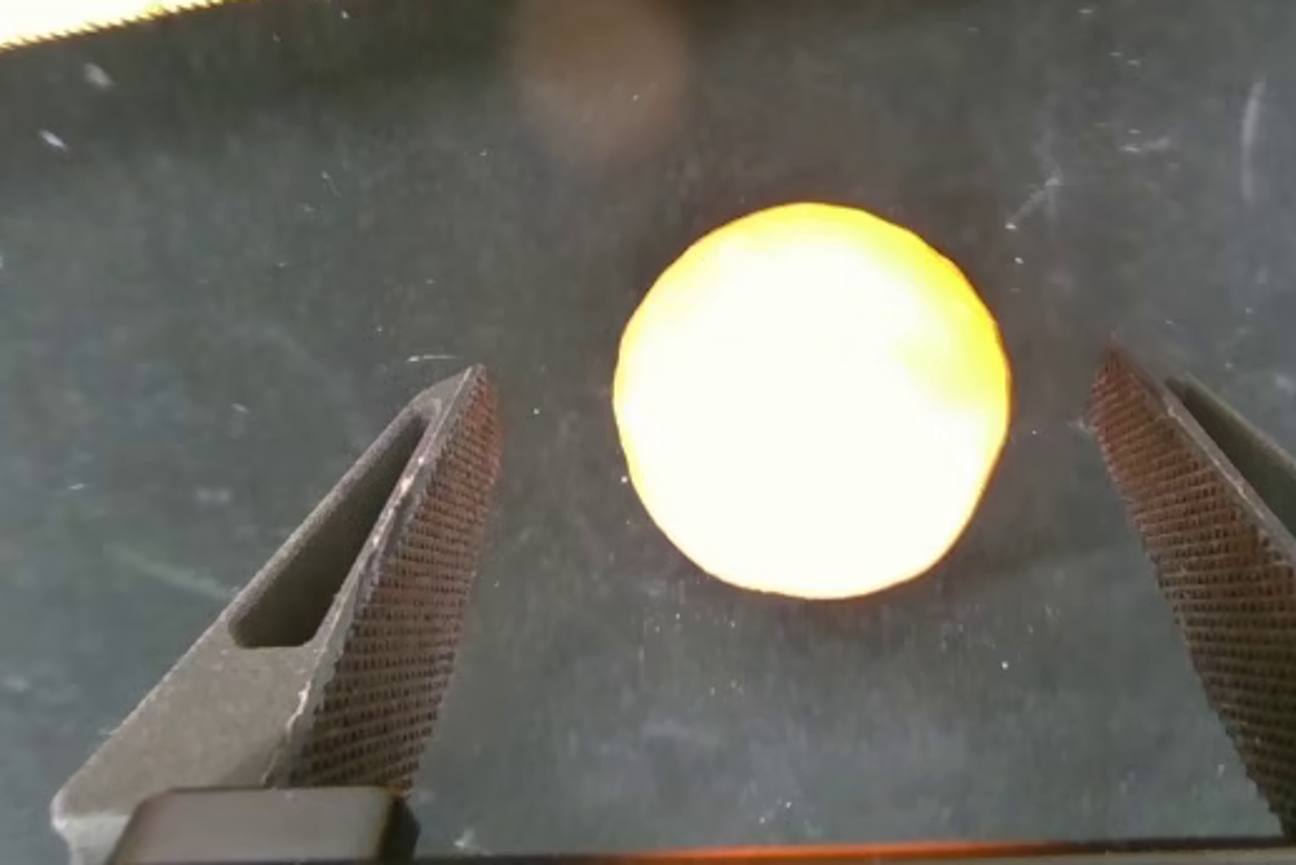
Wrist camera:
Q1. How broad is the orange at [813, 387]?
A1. 69 mm

